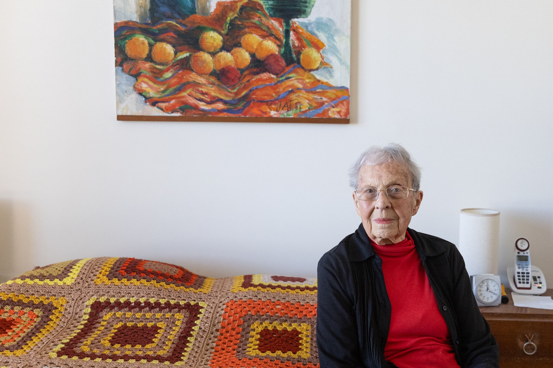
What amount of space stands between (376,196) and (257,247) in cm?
103

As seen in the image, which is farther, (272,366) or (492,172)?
(492,172)

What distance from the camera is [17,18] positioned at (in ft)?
8.63

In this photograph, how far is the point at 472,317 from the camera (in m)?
1.78

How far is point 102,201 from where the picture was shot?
8.86ft

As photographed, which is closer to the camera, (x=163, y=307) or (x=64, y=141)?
(x=163, y=307)

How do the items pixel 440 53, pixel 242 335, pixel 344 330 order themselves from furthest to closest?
1. pixel 440 53
2. pixel 242 335
3. pixel 344 330

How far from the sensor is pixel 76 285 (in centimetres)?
236

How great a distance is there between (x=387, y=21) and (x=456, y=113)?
19.3 inches

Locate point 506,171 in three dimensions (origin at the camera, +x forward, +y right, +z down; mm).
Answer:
(2584, 1000, -56)

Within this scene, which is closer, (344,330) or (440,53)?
(344,330)

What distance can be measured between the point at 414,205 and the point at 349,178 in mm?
447

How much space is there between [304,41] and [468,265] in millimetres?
1141

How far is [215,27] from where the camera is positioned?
2.56 metres

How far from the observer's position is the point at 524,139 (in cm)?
257

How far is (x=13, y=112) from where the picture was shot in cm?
268

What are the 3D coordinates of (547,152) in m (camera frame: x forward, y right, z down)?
(2.56, 1.18, -0.14)

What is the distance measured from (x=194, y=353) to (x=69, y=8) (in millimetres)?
1532

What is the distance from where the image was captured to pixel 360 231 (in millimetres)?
1812

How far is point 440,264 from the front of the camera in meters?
1.81

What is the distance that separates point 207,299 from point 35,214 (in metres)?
0.93

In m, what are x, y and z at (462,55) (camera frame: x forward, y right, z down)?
(2.55, 0.79, -0.55)

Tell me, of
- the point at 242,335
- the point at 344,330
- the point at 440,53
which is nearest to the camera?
the point at 344,330
